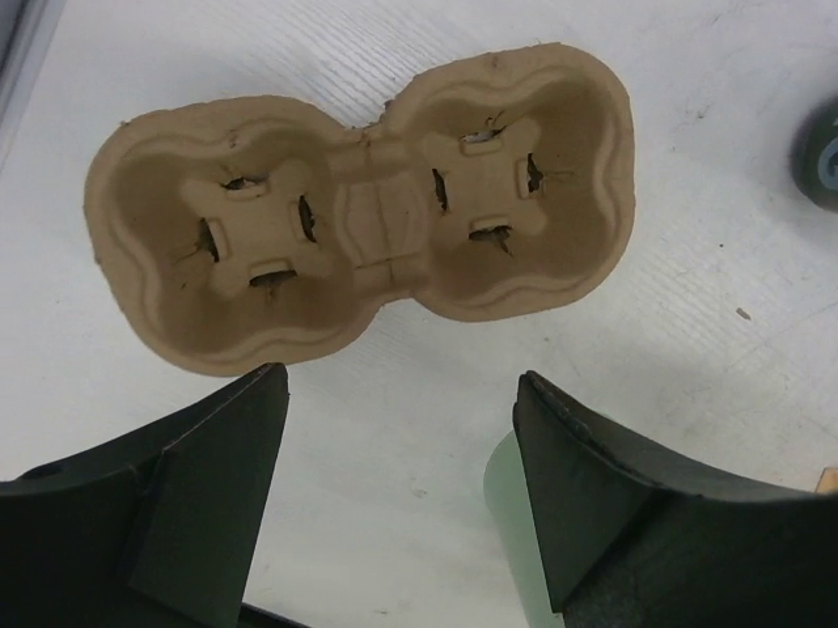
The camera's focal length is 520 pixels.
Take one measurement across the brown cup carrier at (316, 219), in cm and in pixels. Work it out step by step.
Physical size ≈ 21.1 cm
Endpoints: (99, 262), (632, 158)
Apparent size = √((632 - 99)² + (262 - 158)²) = 543 px
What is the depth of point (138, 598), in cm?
7.5
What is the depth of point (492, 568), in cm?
36.3
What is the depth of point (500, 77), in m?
0.19
